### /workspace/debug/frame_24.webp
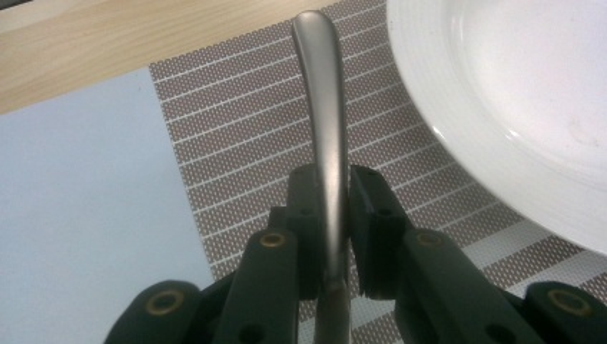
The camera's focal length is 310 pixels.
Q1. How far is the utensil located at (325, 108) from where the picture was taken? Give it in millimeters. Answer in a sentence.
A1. I'd say 98 mm.

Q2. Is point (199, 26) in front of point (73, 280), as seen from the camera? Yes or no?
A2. No.

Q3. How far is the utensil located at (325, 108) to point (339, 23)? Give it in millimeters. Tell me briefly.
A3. Roughly 103 mm in a straight line.

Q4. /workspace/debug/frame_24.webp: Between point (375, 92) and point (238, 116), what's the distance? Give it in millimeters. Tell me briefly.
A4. Around 73 mm.

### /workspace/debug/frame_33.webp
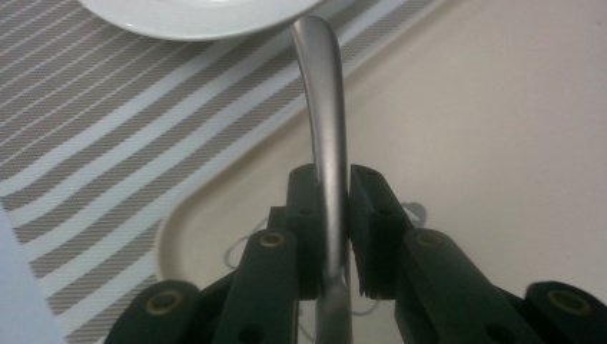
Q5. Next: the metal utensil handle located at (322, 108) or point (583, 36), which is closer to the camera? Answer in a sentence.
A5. The metal utensil handle located at (322, 108) is nearer the lens.

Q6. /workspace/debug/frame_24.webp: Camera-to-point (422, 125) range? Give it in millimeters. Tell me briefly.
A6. Depth: 160 mm.

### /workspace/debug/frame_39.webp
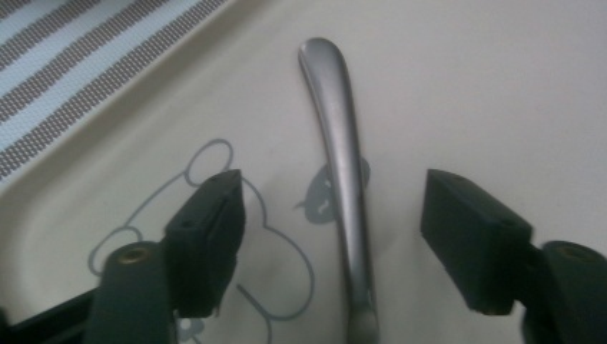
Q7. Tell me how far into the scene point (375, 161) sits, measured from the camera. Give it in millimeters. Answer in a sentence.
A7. It's roughly 125 mm from the lens.

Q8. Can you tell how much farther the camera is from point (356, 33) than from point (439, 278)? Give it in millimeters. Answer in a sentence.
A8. Point (356, 33) is farther by 24 mm.

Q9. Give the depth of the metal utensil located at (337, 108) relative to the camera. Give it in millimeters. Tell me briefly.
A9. Around 126 mm.

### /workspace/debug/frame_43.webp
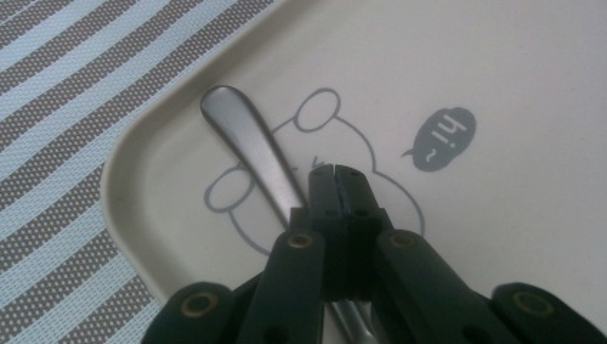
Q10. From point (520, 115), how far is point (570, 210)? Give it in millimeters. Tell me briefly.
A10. Close to 40 mm.

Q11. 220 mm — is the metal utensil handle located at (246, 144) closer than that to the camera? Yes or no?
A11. Yes.

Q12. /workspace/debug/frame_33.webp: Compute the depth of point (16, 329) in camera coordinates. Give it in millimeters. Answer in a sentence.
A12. It's roughly 162 mm from the lens.

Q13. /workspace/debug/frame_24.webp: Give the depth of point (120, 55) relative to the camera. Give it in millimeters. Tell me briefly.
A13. Roughly 197 mm.

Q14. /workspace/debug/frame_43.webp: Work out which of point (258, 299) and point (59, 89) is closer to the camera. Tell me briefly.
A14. Point (258, 299).

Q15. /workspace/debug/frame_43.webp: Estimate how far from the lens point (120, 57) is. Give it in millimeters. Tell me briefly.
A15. 138 mm from the camera.

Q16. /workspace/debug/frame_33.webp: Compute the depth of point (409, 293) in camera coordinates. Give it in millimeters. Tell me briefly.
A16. 69 mm, roughly.

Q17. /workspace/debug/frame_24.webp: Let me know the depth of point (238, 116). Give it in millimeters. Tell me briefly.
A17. Depth: 161 mm.

